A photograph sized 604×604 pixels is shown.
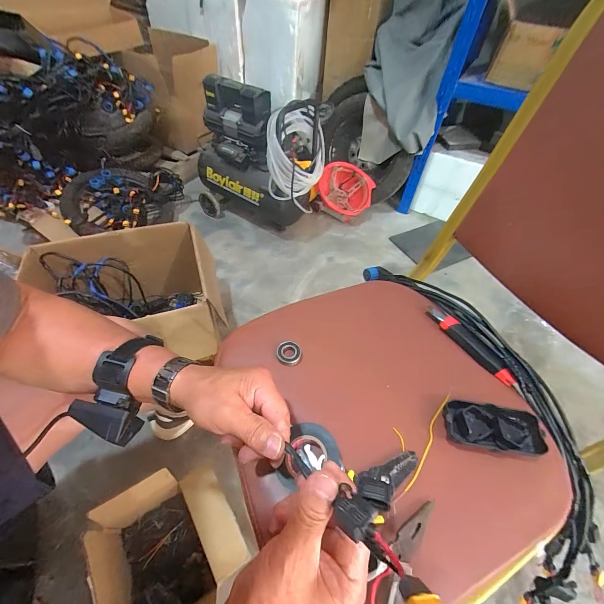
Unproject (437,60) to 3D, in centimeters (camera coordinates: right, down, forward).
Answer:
(53.3, -95.0, 117.1)

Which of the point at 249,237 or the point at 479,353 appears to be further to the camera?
the point at 249,237

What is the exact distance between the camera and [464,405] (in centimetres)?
36.8

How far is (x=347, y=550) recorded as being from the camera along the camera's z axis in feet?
0.689

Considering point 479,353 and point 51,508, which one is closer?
point 479,353

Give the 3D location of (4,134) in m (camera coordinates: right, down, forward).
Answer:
(-0.968, -0.544, 0.968)

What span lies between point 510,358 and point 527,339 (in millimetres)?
725

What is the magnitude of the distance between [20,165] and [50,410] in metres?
1.106

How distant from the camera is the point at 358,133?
1240mm

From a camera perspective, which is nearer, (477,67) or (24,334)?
(24,334)

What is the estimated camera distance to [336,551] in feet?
0.691

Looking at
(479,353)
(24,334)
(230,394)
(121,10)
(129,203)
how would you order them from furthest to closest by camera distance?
(121,10)
(129,203)
(479,353)
(24,334)
(230,394)

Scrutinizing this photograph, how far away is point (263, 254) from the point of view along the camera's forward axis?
1146 mm

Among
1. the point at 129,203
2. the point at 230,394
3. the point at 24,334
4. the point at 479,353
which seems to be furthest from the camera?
the point at 129,203

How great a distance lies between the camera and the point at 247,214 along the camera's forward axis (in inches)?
50.70

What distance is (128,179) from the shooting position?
120.8 cm

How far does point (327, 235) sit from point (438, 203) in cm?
55.0

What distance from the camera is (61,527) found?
62.5 centimetres

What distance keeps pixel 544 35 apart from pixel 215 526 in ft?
4.972

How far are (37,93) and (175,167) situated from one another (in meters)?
0.501

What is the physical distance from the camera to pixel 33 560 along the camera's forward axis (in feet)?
1.924

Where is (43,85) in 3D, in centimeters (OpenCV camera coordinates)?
(-85.4, -71.4, 98.1)

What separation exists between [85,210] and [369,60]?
4.118 feet
